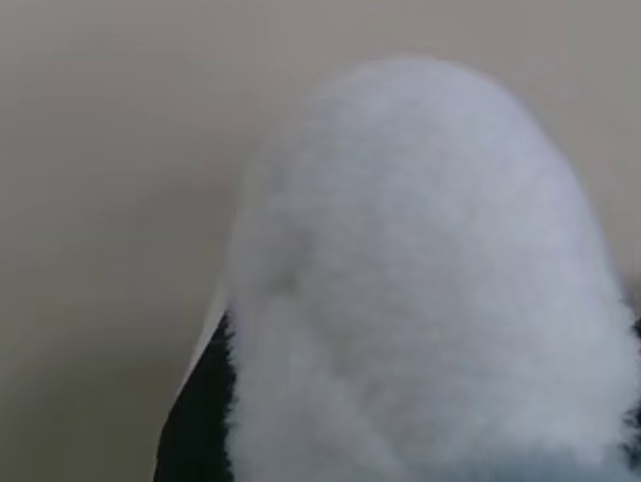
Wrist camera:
What distance separates the white fluffy pompom near (415, 285) from the camera? Answer in m. -> 0.082
Now determine: the spot at pixel (384, 453) or the spot at pixel (635, 217), which is farther from the camera? -> spot at pixel (635, 217)
checking depth order, the spot at pixel (637, 136) or the spot at pixel (556, 316) nearer the camera? -> spot at pixel (556, 316)
Distance from the spot at pixel (635, 217) to the spot at pixel (442, 462)? Answer in m. -> 0.098
